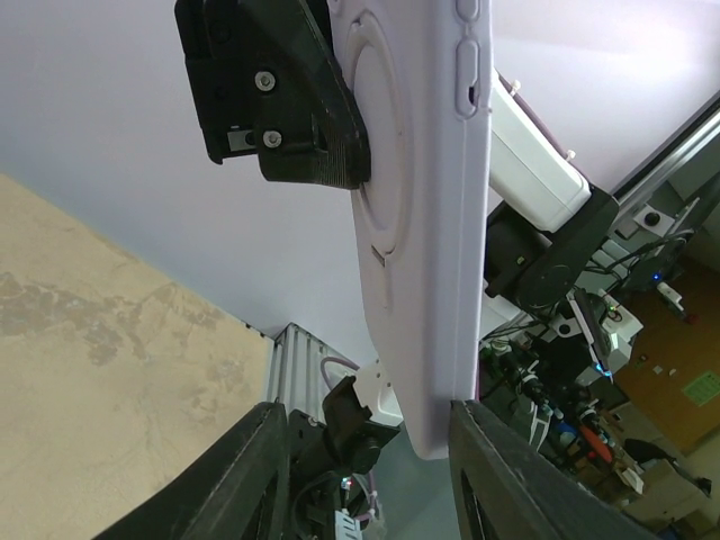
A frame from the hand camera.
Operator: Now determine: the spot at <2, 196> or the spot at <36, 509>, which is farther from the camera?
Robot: the spot at <2, 196>
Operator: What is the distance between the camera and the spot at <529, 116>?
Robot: 14.0 inches
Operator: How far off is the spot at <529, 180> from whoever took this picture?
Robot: 14.2 inches
